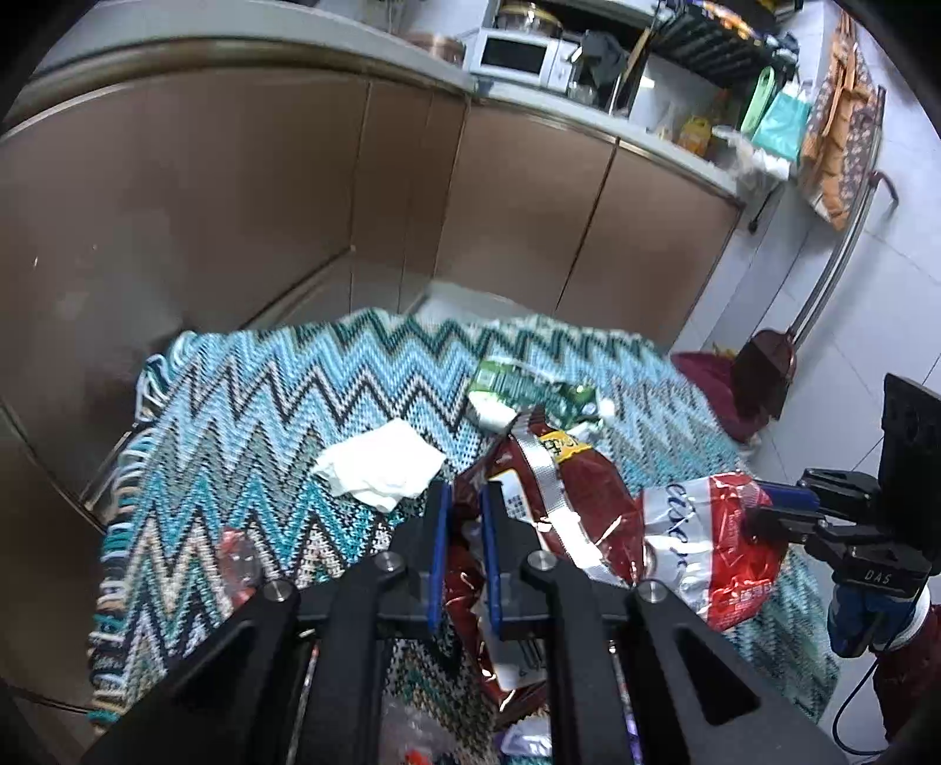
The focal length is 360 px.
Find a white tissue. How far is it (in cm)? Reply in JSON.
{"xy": [383, 465], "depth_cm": 22.7}
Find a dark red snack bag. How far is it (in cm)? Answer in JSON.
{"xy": [583, 489], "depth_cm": 13.4}
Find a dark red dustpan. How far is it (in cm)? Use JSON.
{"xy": [765, 371], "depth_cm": 62.7}
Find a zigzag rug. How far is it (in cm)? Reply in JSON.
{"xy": [265, 401], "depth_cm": 25.5}
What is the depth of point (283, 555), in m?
0.180
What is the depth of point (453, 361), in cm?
33.5
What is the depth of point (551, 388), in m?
0.305
